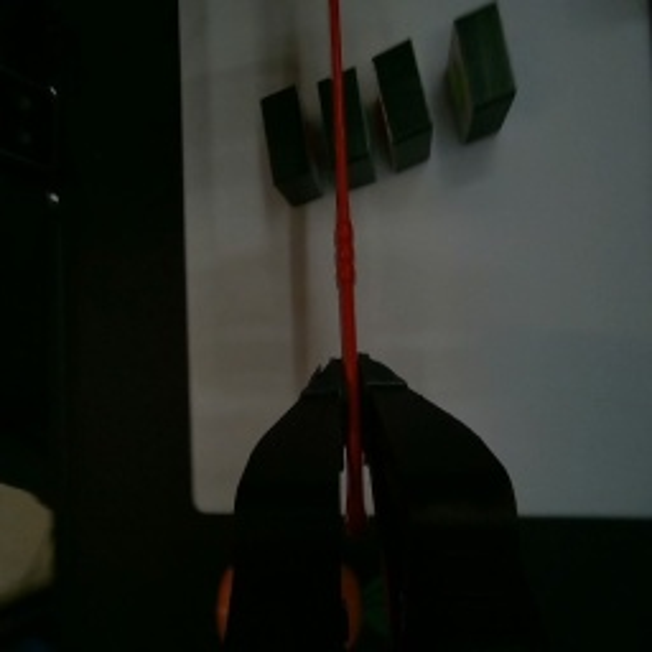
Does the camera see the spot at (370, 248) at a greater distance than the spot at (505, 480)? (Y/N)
Y
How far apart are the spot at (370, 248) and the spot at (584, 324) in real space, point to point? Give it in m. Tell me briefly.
Around 0.12 metres.
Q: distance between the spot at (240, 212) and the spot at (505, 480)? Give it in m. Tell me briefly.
0.22 metres
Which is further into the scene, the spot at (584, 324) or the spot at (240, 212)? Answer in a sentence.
The spot at (240, 212) is further away.
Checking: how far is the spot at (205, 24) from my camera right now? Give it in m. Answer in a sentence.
I'd estimate 0.26 metres.
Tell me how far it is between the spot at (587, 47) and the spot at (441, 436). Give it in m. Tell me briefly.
Just about 0.20 metres.
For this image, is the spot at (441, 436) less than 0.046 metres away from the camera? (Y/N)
N
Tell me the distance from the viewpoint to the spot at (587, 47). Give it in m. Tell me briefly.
0.20 metres, roughly.
